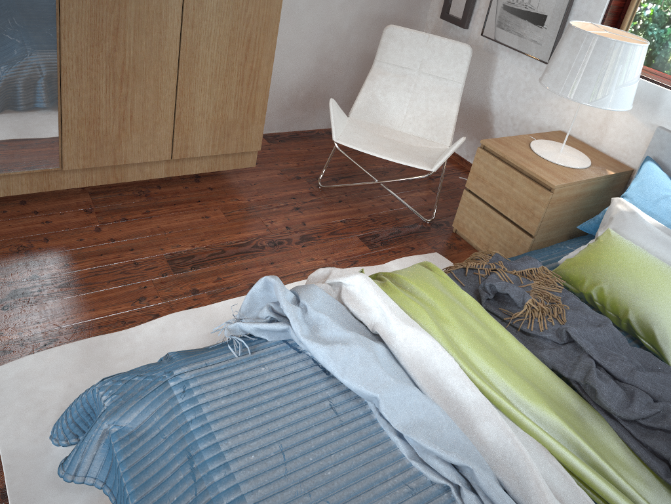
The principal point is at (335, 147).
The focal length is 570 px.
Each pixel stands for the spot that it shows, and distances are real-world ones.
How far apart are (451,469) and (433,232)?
1597 mm

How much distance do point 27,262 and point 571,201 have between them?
2.20 m

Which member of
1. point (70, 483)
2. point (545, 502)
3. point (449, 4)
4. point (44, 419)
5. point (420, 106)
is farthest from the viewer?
point (449, 4)

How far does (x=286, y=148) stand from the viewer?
3359 mm

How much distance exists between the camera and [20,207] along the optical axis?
7.83 ft

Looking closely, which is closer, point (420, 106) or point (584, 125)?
point (584, 125)

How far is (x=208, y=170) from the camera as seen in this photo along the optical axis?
8.86ft

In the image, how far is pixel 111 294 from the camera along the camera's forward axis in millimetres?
2038

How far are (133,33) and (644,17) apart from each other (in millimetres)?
2329

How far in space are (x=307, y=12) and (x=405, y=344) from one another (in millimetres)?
2173

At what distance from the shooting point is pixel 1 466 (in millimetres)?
1437

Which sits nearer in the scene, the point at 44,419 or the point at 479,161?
the point at 44,419

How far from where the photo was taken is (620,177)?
8.65ft

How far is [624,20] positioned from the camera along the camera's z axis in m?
2.80

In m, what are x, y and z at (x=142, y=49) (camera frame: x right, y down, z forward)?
(-0.75, -0.38, 2.23)

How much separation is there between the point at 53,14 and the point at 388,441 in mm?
1749

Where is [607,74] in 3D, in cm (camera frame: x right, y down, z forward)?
(111, -30, 232)

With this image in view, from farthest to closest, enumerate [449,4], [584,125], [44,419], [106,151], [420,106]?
[449,4]
[420,106]
[584,125]
[106,151]
[44,419]

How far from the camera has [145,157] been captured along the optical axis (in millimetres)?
2451

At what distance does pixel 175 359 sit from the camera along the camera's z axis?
1.51 meters

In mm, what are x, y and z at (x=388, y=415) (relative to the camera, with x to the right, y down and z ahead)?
(126, 637, 1366)

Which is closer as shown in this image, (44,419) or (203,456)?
(203,456)

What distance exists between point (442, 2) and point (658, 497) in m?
2.90
